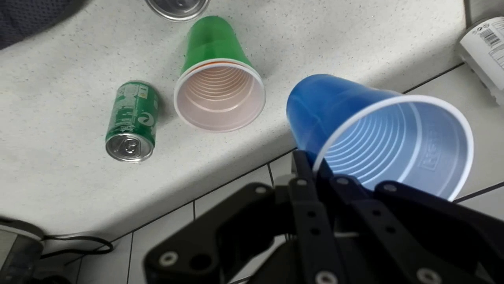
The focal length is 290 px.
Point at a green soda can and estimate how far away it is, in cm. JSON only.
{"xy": [132, 114], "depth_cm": 35.5}
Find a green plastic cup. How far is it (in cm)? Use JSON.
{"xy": [214, 43], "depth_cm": 28.8}
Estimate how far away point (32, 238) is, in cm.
63.6
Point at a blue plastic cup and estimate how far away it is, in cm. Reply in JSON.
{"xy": [378, 134], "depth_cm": 20.7}
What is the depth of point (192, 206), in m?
0.671
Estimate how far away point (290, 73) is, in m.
0.436
